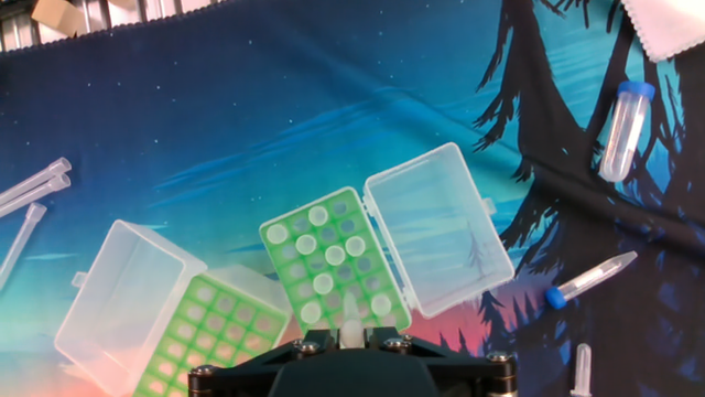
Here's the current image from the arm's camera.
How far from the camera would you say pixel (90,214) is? about 21.3 in
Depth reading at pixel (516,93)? about 21.3 in
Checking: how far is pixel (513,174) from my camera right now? about 20.9 in
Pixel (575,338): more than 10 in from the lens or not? yes
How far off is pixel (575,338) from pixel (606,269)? about 3.2 in
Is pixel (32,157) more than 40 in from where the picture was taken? no
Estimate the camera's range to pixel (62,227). about 21.3 in
